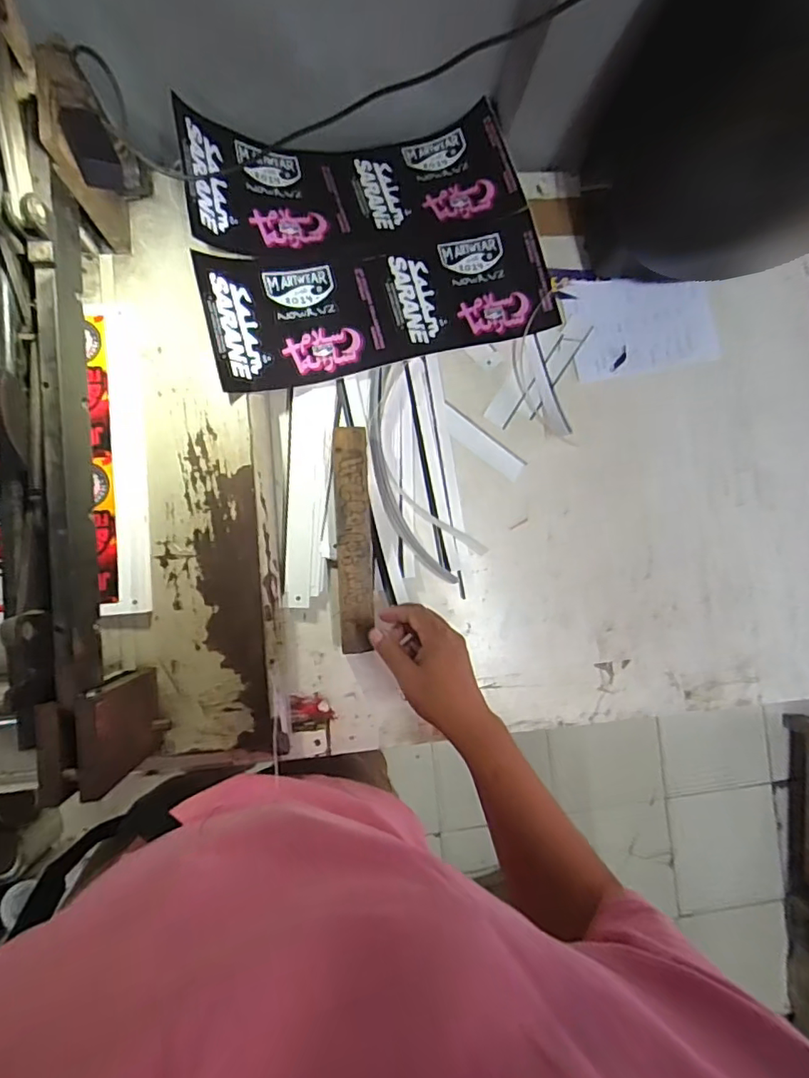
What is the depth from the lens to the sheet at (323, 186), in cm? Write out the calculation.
Edge pixels: (186, 174), (519, 179)
Physical span across the view ≈ 38.8 cm
Apparent span = √((519 − 186)² + (179 − 174)²) = 333 px
Focal length ≈ 550 px
Depth = focal length × physical span ÷ apparent span = 550 × 38.8 ÷ 333 = 64.1 cm
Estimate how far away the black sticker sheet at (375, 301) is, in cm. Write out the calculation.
Edge pixels: (205, 324), (551, 282)
Physical span across the view ≈ 39.8 cm
Apparent span = √((551 − 205)² + (324 − 282)²) = 349 px
Depth = focal length × physical span ÷ apparent span = 550 × 39.8 ÷ 349 = 62.7 cm
